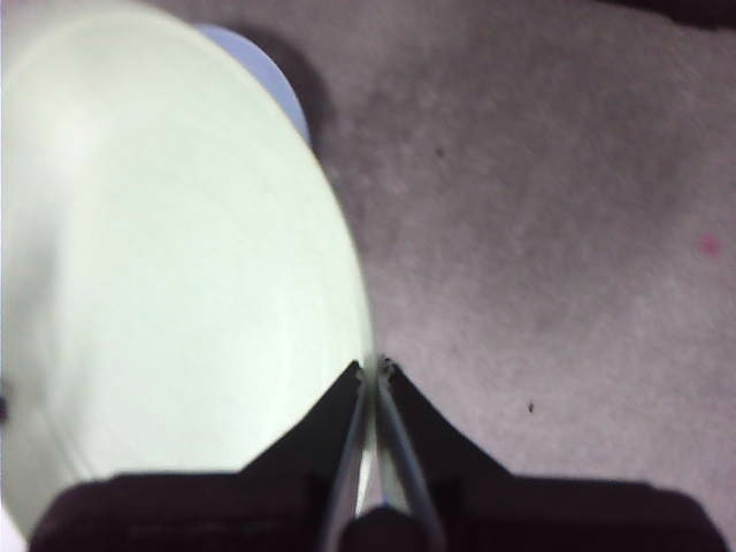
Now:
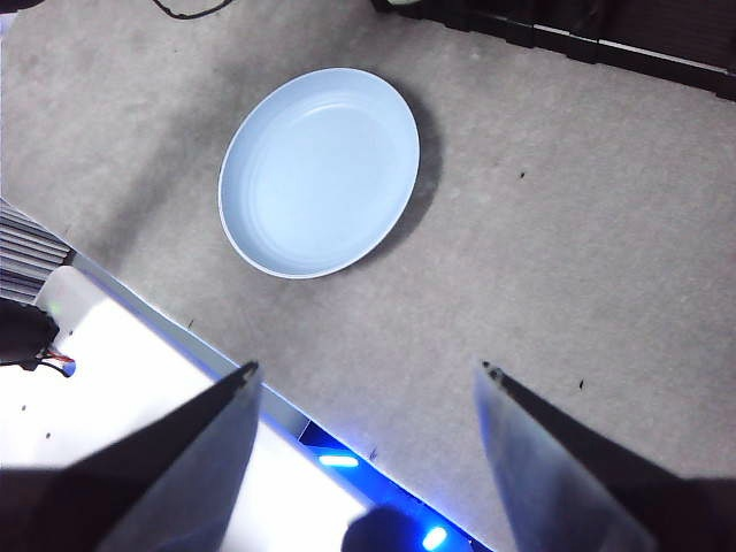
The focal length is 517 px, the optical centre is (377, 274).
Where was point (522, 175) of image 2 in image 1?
[442, 154]
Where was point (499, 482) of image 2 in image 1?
on the gripper
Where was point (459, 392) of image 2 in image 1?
hidden
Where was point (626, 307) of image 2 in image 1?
[574, 315]
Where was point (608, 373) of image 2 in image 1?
[559, 392]
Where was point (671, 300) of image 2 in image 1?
[626, 304]
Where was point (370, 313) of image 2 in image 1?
hidden
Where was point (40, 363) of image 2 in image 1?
out of view
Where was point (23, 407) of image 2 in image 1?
out of view
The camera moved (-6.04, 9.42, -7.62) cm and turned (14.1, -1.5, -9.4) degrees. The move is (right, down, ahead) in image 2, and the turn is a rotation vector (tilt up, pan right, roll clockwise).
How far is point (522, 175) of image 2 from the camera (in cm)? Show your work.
In image 1: (442, 154)
Lens distortion: small
With the camera's turn undone = (442, 154) rotated by (-14.1, 1.5, 9.4) degrees = (462, 296)
Parallax in y = 296 - 175 = 121 px
Pixels from centre = 296 - 274 = 22 px
Depth = (focal length · move down - pixels from centre · move ahead) / parallax = (517 · 9.42 - 22 · (-7.62)) / 121 = (4870.14 - (-167.64)) / 121 = 5037.78 / 121 = 41.6 cm
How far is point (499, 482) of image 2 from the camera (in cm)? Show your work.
In image 1: it moves with the camera, so can't triangulate
Depth ≈ 11.7 cm
